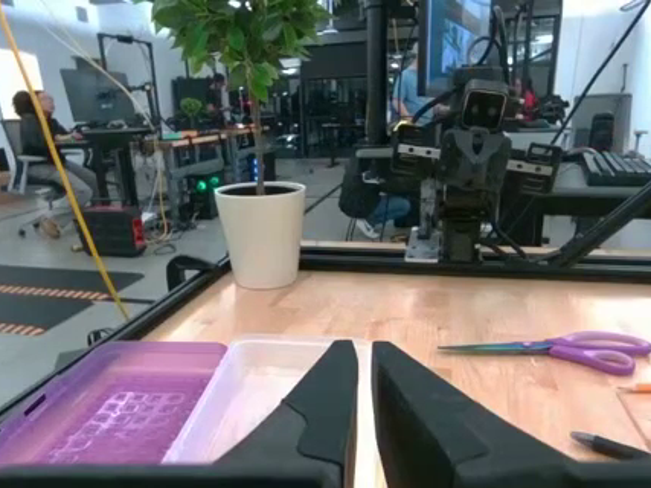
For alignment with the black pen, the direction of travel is right.
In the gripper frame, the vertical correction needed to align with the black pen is 6.9 inches down.
